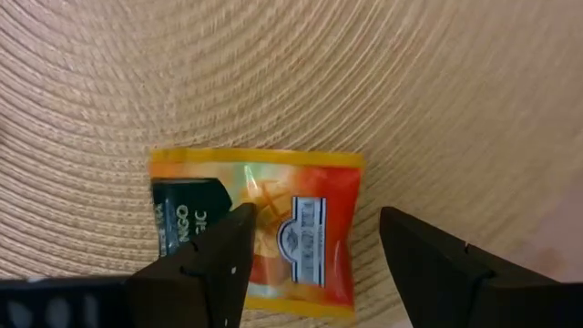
What's the depth of the orange tea sachet at x=264, y=223 in this frame? (Unit: millimeters) ~114 mm
Lateral offset, tool tip to the orange tea sachet at x=264, y=223? (Unit: millimeters) Left 21 mm
